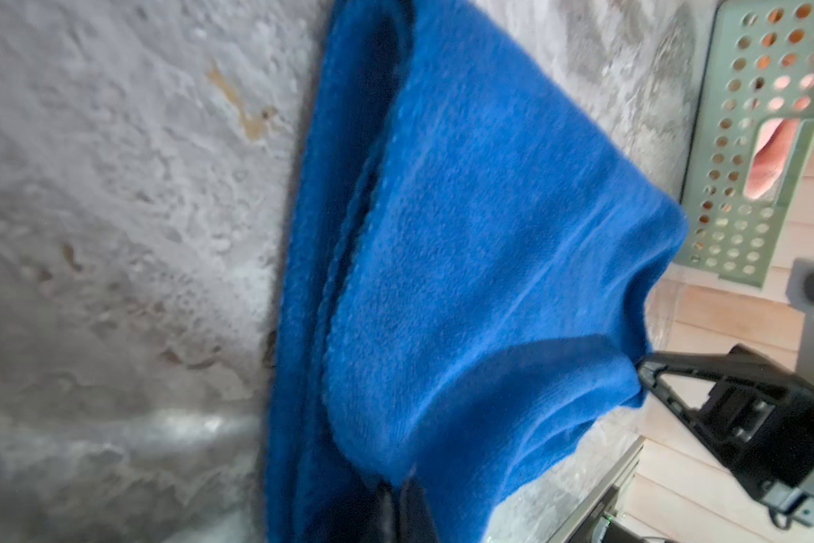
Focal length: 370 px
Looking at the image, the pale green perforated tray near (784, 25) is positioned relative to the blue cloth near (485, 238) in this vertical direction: up.
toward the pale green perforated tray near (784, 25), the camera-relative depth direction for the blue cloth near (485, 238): farther
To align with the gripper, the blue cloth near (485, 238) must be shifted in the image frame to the left.
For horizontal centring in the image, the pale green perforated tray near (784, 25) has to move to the left.
